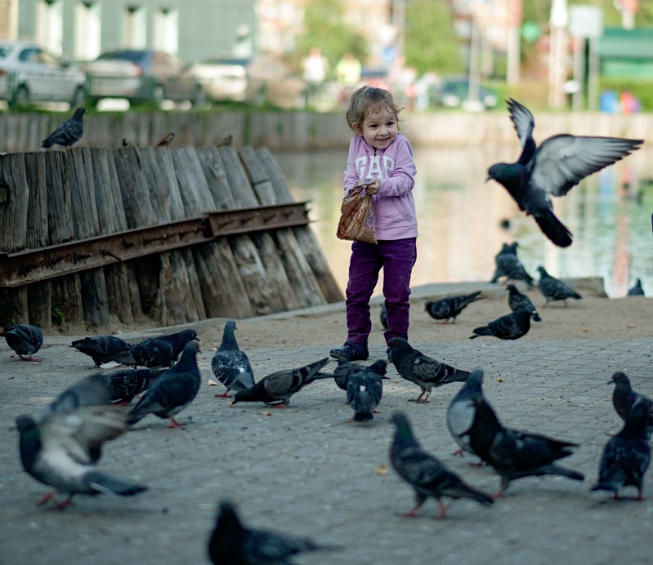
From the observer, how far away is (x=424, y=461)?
32.6 ft

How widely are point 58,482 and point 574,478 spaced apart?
2.28 m

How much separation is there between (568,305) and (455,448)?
508 inches

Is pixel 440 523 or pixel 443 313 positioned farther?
pixel 443 313

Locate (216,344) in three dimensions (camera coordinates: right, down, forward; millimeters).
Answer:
(-878, 491, 18649)

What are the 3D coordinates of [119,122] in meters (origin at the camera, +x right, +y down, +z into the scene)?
(-5.55, -4.31, 62.87)

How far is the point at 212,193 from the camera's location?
22311mm

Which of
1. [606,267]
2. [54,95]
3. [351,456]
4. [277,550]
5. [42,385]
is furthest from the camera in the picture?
[54,95]

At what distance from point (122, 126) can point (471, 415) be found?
52.3 metres

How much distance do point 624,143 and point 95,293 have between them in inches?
215

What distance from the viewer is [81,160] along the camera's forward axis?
19976 mm

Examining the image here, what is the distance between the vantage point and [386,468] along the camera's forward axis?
1157 cm

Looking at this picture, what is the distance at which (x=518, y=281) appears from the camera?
27.3 metres

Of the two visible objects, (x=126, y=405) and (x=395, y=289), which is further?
(x=395, y=289)

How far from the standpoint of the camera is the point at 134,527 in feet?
31.7

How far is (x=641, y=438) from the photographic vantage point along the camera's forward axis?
10.9m

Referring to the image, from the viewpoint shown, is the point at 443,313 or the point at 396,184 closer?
the point at 396,184

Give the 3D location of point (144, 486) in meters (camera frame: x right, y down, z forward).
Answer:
(-0.79, 0.88, 10.15)

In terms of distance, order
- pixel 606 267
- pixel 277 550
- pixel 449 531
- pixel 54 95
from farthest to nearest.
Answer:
pixel 54 95 → pixel 606 267 → pixel 449 531 → pixel 277 550

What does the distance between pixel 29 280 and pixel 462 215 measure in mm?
32224

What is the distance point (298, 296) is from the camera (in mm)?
22937

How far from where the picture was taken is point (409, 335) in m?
20.8

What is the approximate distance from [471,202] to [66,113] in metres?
10.1
